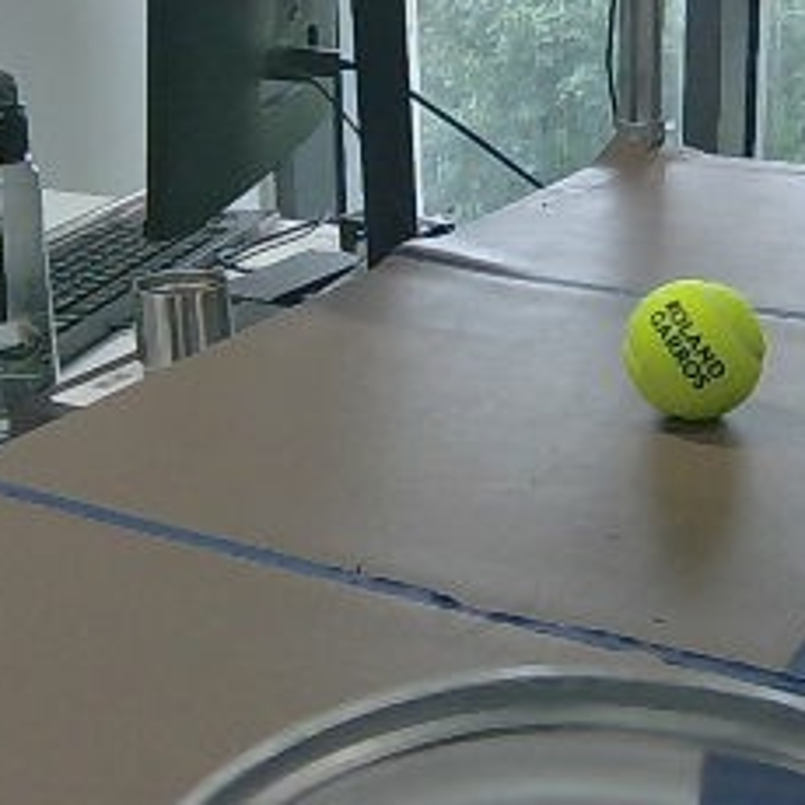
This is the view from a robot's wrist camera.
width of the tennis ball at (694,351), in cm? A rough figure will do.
Somewhere near 7 cm.
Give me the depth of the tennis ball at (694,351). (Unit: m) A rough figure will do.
0.76 m from the camera.
